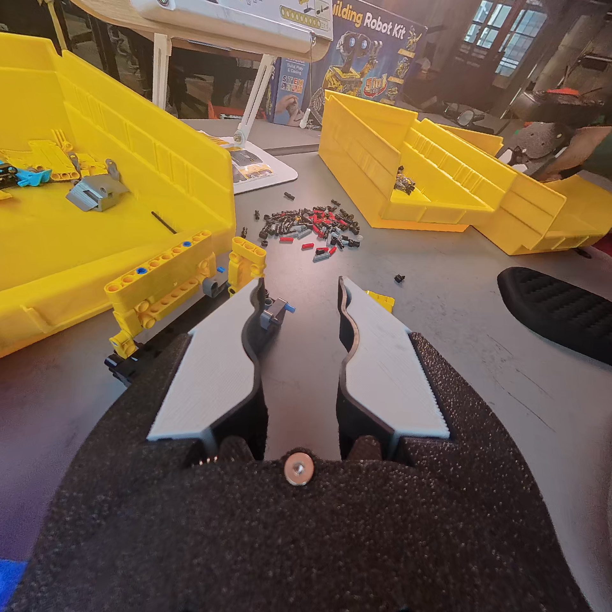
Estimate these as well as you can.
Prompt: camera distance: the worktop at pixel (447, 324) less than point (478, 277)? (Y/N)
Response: Y.

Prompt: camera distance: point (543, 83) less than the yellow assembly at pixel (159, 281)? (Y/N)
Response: N.

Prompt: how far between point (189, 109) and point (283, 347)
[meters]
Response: Around 2.693 m.

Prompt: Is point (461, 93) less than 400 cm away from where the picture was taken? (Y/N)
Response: Y.

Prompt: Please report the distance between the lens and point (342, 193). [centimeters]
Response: Around 43.6 cm.

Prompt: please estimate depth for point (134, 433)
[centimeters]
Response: Around 6.2 cm.

